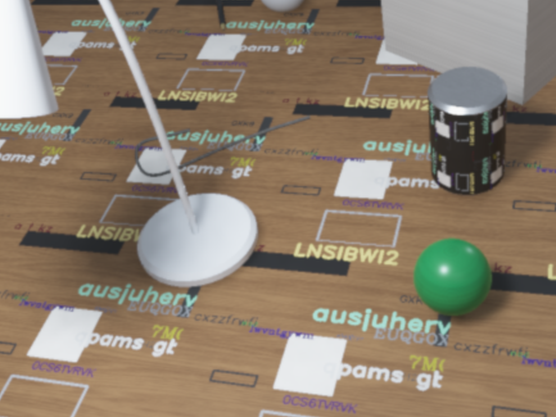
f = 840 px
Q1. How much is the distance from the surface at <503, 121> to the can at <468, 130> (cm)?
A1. I'd say 4.1 centimetres.

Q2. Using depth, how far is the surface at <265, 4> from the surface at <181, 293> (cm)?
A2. Estimated: 49.0 centimetres.

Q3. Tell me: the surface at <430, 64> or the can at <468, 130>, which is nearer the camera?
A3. the can at <468, 130>

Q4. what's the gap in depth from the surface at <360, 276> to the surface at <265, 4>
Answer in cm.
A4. It's 35.0 centimetres deeper.

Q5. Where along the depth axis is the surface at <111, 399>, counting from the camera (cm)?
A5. Around 72.4 centimetres.

